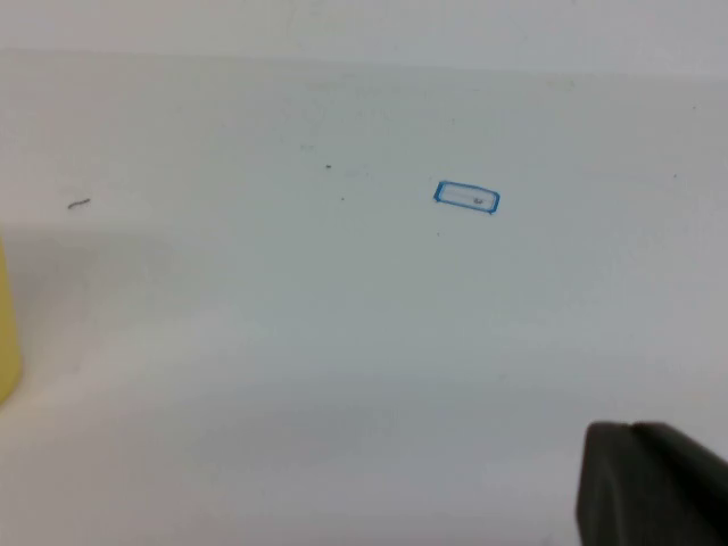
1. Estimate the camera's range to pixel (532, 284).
about 353 mm
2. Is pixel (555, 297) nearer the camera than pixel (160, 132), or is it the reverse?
pixel (555, 297)
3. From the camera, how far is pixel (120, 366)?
about 299 mm
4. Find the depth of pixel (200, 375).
about 298 mm
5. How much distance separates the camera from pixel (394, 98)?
about 482 mm
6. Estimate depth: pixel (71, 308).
about 321 mm
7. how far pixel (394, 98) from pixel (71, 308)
about 267 mm
